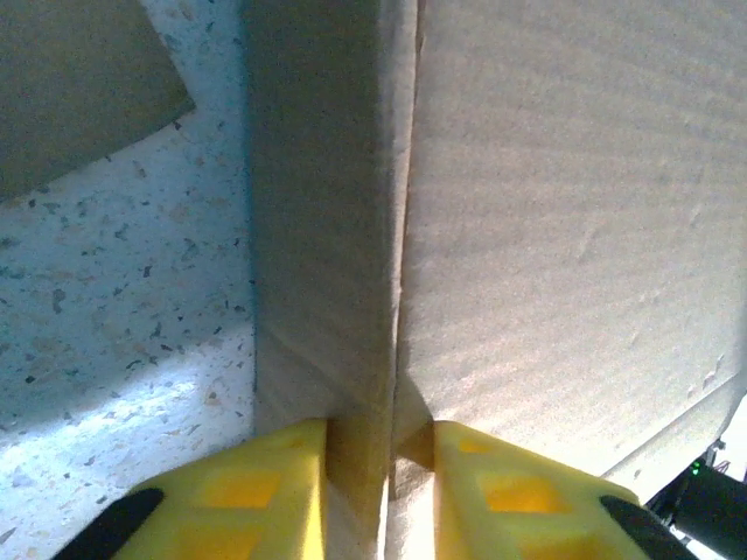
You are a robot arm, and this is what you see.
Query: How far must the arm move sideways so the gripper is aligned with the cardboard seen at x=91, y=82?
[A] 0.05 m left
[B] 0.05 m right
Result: [A]
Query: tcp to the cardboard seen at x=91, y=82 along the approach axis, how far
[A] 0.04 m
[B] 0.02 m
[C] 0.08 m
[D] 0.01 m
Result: [B]
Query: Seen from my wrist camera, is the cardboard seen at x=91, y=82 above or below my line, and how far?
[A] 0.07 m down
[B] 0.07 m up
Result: [B]
